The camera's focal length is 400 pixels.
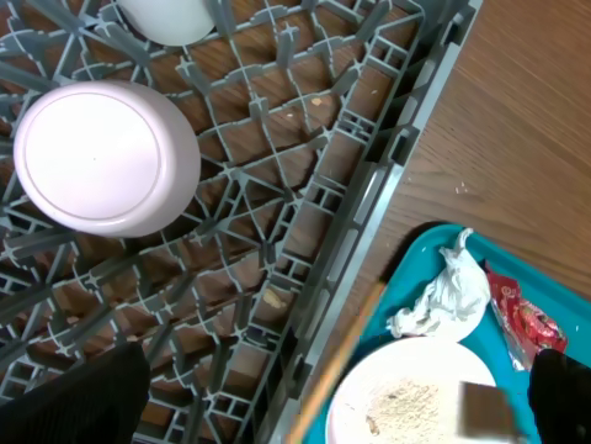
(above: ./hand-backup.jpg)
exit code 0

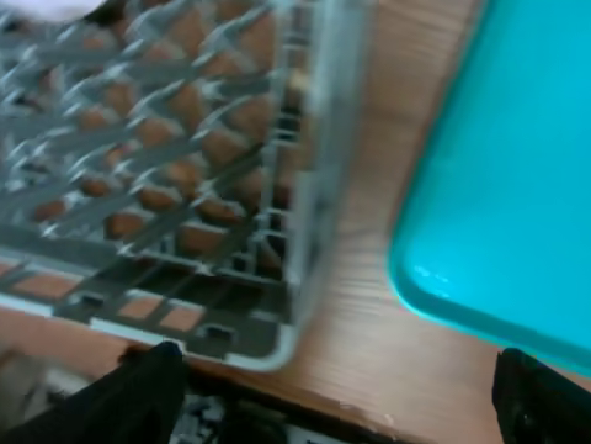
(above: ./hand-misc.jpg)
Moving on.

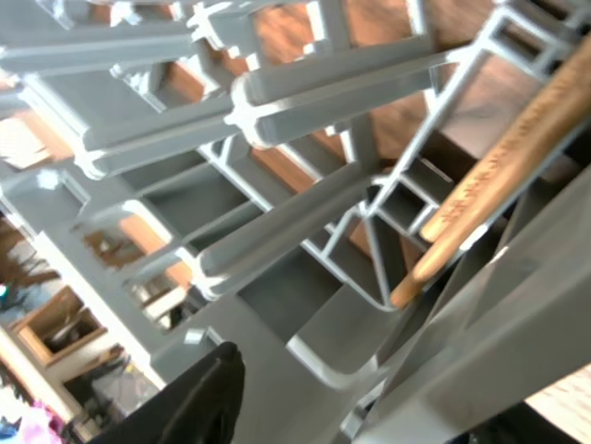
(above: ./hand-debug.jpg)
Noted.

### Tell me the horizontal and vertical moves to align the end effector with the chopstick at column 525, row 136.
0.052 m right, 0.045 m up

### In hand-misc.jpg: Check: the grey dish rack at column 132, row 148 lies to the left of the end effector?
yes

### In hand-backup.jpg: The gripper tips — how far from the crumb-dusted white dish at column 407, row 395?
0.358 m

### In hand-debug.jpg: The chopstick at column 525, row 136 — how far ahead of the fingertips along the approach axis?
0.040 m

